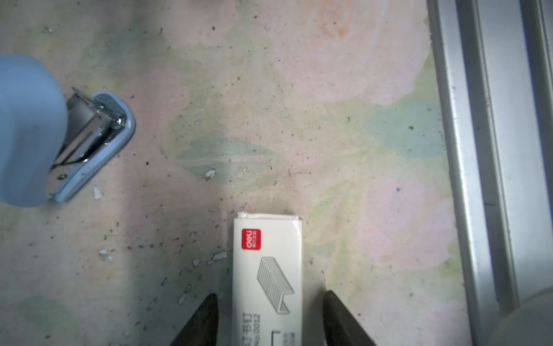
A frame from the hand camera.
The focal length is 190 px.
Does a leftward nudge carry the close pale-blue plastic stapler away from the centre or toward the centre of the image?
Answer:
away from the centre
Is the horizontal gap from the close pale-blue plastic stapler to the right edge bigger than half the image width?
Answer:
yes
